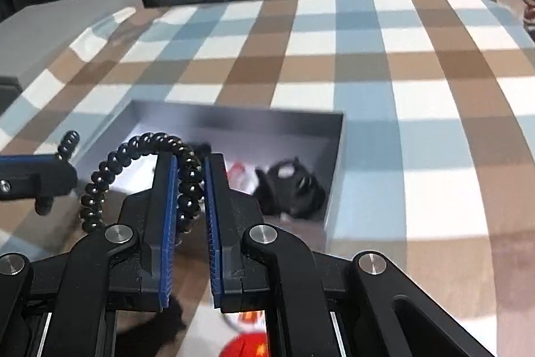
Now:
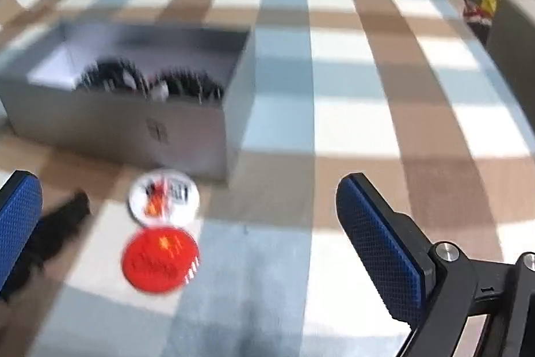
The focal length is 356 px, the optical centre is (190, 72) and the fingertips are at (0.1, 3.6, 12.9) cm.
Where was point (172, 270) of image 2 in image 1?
out of view
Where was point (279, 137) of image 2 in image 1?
[371, 223]
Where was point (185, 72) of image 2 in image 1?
[276, 162]
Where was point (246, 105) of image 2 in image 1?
[338, 187]
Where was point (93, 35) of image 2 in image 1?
[169, 117]
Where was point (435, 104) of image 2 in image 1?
[522, 164]
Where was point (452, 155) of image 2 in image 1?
out of view
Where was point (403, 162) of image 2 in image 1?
[491, 239]
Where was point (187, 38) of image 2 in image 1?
[275, 122]
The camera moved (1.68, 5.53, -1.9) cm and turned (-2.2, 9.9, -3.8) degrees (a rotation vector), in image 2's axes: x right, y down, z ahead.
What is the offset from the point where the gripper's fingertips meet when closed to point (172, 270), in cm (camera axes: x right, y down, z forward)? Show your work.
Same point in image 1: out of view, so can't triangulate
Depth by eye: about 16.3 cm
Right of the camera: about -1.0 cm
Down from the camera: about 10.2 cm
From the fingertips = (right, down, depth) - fingertips = (-1.0, 10.2, 16.3) - (0.1, 3.6, 12.9) = (-1.1, 6.6, 3.4) cm
Between the fingers? no
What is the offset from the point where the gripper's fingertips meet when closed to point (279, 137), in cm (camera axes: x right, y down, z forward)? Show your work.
Same point in image 1: (371, 223)
Lens distortion: too large to triangulate
Depth by eye: about 24.7 cm
Right of the camera: about 6.3 cm
Down from the camera: about 4.7 cm
From the fingertips = (right, down, depth) - fingertips = (6.3, 4.7, 24.7) - (0.1, 3.6, 12.9) = (6.2, 1.1, 11.8) cm
Between the fingers? no
